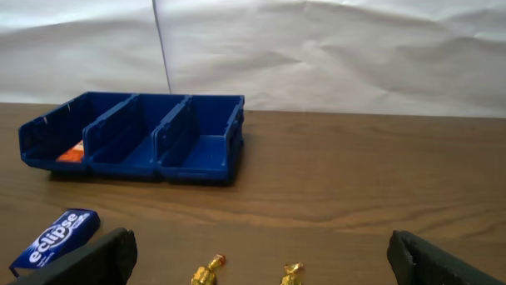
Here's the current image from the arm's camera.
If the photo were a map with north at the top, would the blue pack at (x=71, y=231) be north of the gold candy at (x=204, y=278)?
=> Yes
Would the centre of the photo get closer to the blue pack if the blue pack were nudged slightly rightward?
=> Yes
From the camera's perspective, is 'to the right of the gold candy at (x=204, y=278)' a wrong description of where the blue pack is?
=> Yes
